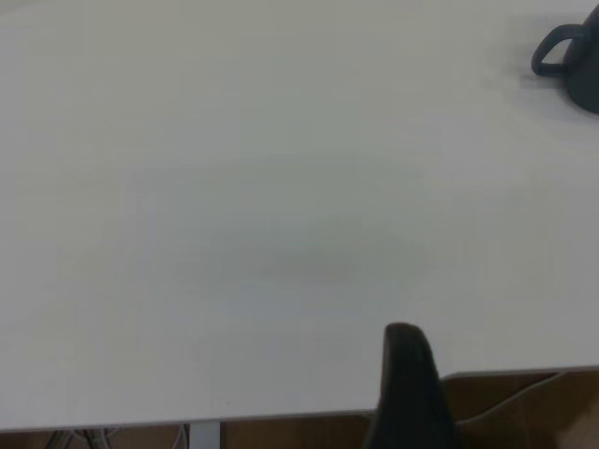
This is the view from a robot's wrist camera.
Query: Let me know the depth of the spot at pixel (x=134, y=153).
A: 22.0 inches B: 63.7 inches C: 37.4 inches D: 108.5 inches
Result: A
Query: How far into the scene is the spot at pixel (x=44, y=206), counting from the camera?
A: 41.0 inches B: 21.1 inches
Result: B
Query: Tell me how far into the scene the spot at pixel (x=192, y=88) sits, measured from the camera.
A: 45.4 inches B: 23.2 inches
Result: B
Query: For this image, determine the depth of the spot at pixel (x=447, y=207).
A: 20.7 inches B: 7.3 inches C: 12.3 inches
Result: A
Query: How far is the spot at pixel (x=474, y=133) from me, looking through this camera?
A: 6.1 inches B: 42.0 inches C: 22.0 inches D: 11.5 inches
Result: C
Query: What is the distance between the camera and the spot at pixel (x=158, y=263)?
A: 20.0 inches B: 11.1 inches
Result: A
